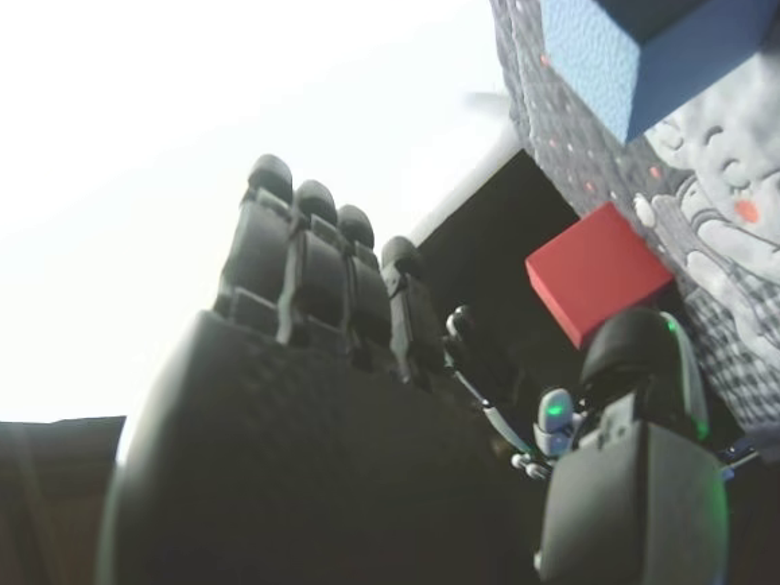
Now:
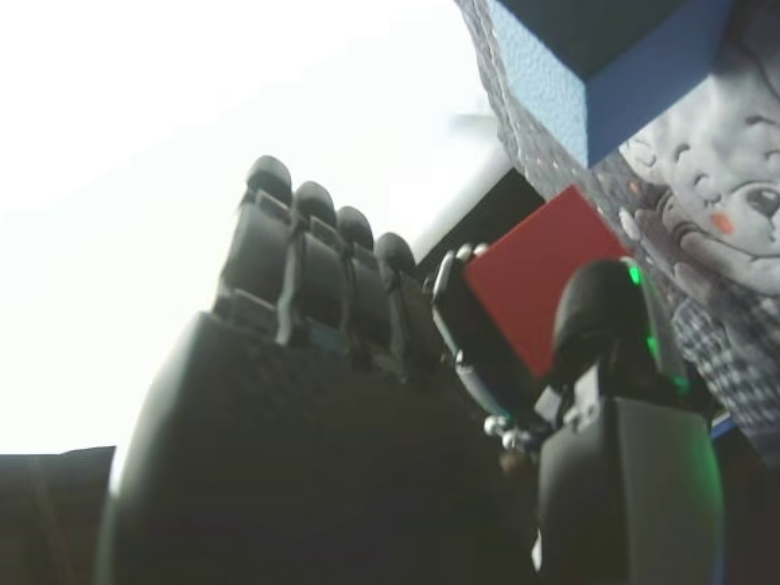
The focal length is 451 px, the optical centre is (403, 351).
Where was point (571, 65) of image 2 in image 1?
[626, 28]
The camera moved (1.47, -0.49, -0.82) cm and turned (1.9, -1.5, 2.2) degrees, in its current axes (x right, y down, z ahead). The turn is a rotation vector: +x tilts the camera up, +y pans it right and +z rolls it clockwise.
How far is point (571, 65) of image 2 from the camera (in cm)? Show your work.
Same point in image 1: (626, 28)
Lens distortion: too large to triangulate
Depth ≈ 15.5 cm
